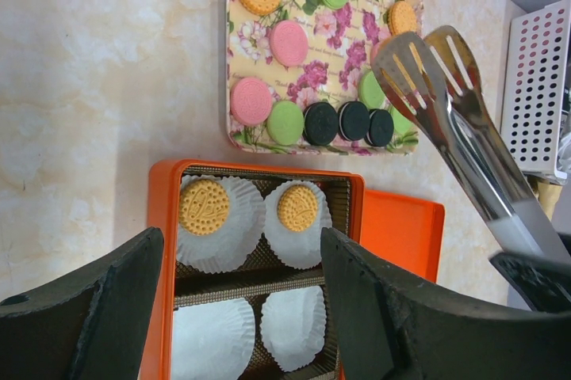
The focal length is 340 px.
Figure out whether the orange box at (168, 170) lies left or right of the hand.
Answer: Left
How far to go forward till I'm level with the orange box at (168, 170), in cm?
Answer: 9.0 cm
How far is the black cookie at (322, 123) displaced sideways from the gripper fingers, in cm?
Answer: Right: 8.7 cm
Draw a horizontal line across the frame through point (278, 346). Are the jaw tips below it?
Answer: No
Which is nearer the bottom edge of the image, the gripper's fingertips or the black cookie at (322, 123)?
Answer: The gripper's fingertips
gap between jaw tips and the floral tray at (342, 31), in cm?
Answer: 33.0 cm
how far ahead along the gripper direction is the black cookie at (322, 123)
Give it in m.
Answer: 0.208 m
